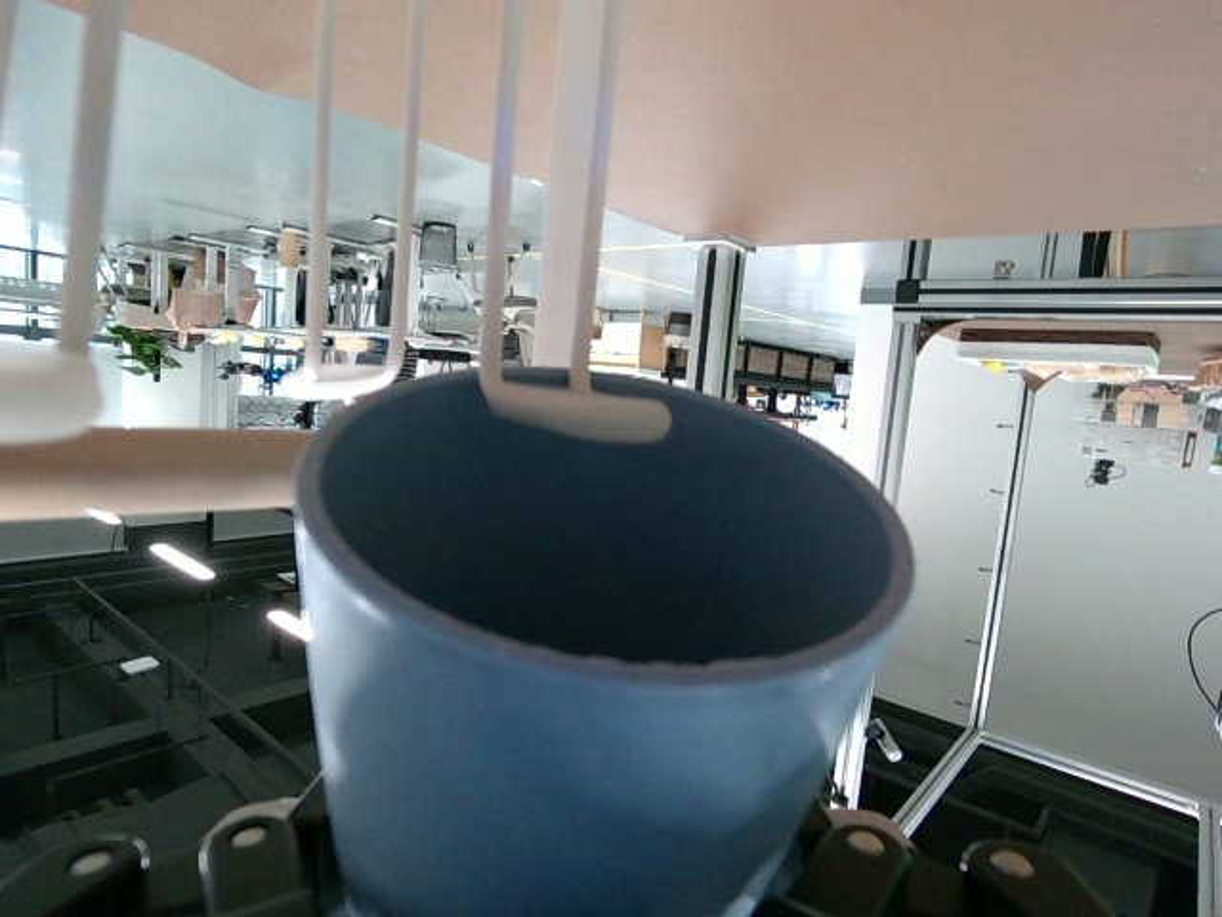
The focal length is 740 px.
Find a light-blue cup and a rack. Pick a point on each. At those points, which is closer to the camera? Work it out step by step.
Light-blue cup: pixel (594, 707), depth ≈ 7.6 cm
Rack: pixel (554, 289), depth ≈ 14.9 cm
Compare the depths: 7.6 < 14.9
Answer: light-blue cup
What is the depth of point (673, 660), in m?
0.148
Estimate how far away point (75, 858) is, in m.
0.101
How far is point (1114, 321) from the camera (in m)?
1.073
